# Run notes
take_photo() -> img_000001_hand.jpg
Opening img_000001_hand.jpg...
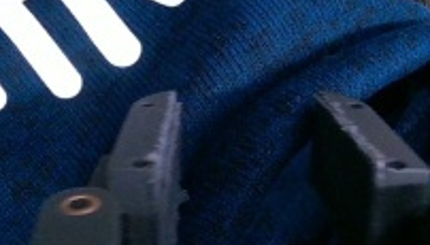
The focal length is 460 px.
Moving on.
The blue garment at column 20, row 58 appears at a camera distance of 11.2 centimeters.
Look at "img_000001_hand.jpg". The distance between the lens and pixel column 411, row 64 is 10.7 centimeters.
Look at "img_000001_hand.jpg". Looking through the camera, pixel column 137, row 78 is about 12.0 centimeters away.
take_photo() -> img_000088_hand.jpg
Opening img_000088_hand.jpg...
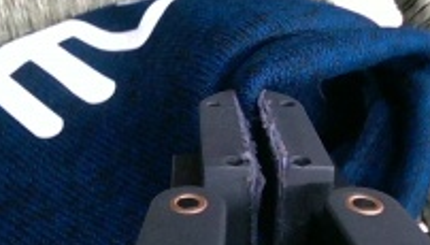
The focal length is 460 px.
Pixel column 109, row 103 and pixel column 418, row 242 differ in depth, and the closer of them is pixel column 418, row 242.
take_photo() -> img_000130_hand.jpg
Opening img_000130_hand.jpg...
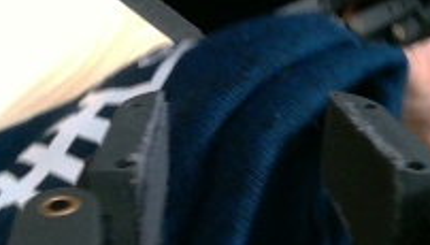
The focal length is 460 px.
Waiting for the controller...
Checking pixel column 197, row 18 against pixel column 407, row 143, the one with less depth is pixel column 407, row 143.
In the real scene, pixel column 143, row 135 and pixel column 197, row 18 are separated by 134.9 centimeters, point to point.
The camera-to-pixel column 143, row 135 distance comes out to 8.6 centimeters.
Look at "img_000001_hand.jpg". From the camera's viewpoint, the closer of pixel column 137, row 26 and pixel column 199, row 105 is pixel column 199, row 105.
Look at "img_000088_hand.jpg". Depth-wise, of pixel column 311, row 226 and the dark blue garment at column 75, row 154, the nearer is pixel column 311, row 226.
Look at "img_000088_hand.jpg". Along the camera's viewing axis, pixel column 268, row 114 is 10.0 centimeters out.
